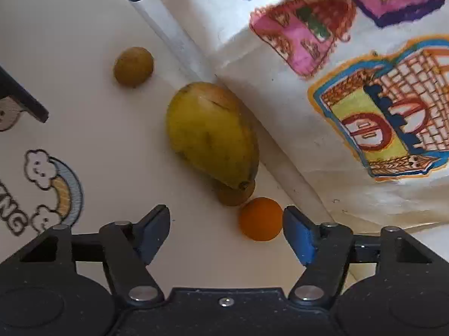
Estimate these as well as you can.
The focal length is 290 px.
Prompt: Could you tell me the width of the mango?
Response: 0.065 m

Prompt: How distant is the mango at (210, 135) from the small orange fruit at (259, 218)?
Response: 0.075 m

